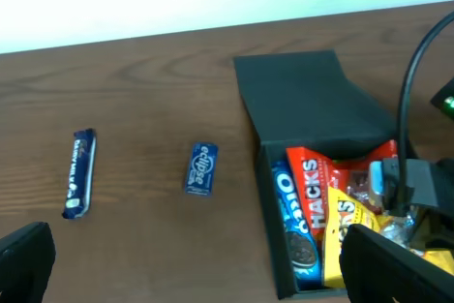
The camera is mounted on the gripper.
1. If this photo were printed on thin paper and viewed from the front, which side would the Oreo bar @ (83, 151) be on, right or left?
left
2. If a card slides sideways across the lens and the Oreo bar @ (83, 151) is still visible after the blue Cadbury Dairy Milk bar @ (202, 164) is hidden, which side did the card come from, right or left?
right
